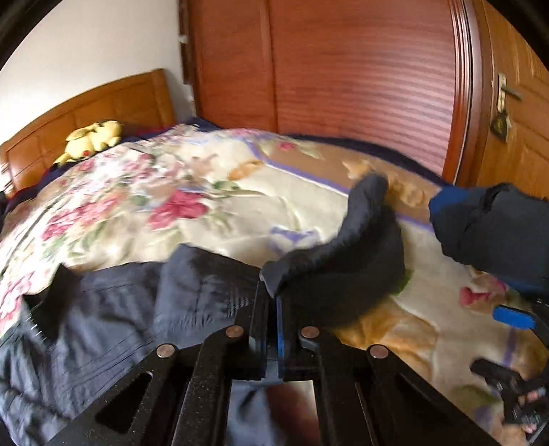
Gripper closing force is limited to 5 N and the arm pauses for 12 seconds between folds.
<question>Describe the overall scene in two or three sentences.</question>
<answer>Dark clothes are spread over a bed with a floral cover, and the black gripper in the foreground reaches towards a piece of dark fabric that is partly lifted. A wooden headboard is on the left, and reddish-brown wooden panels stand behind the bed. A small yellow object rests on the far side of the bed.</answer>
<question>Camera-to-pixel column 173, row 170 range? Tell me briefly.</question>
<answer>61.9 centimeters from the camera.</answer>
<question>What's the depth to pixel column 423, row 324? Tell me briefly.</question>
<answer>It's about 18.5 centimeters away.</answer>
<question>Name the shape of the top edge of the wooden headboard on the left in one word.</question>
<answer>Curved</answer>
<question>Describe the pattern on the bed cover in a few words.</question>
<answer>Colourful flowers on a cream background</answer>
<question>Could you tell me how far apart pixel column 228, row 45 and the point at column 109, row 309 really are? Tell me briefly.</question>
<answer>The distance is about 114.7 centimeters.</answer>
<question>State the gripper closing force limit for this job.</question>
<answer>5 N</answer>
